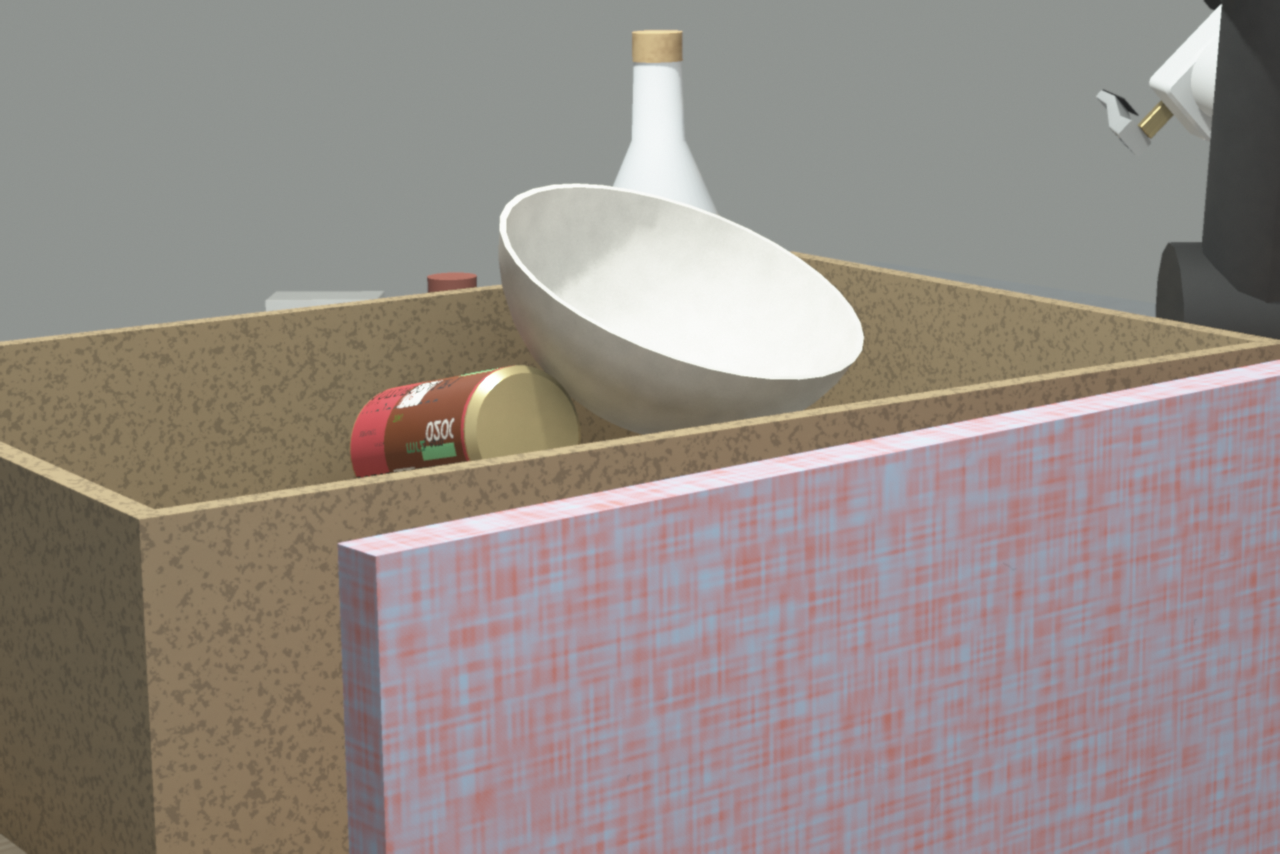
1. At what distance from the camera does the can @ [462, 421] appear? (in meters) Round it. Answer in a sentence.
By my estimate, the can @ [462, 421] is 1.3 m from the camera.
2. is the point at [267, 632] nearer to camera compared to the bowl @ [668, 306]
Reply YES or NO.
YES.
3. Depth of the point at [26, 472] from the viewer? (in meters) Round it. Answer in a sentence.
Looking through the camera, the point at [26, 472] is about 1.1 m away.
4. So is the point at [1126, 544] further from the camera than 2 m, would you say? Reply YES or NO.
NO.
5. How far is the point at [328, 406] from me, looking through this camera? (in meters) Round it. Answer in a sentence.
The range from the camera to the point at [328, 406] is 1.5 m.
6. The point at [1228, 137] — depth? (in meters) Round it. Answer in a sentence.
The point at [1228, 137] is at a depth of 1.6 m.
